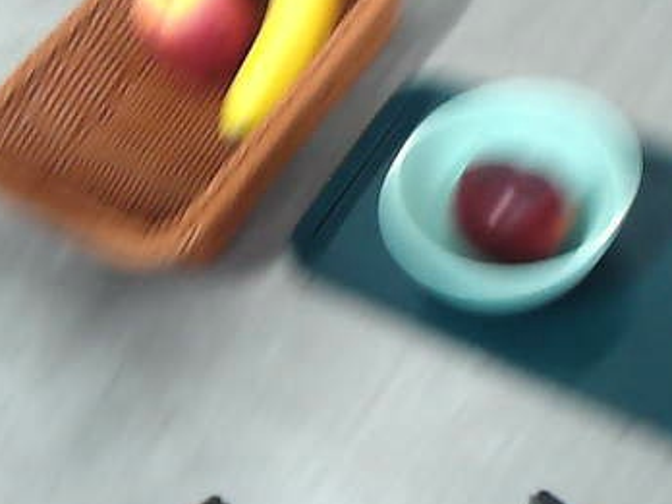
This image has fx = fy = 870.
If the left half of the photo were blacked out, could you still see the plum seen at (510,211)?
yes
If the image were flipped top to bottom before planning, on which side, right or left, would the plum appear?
right
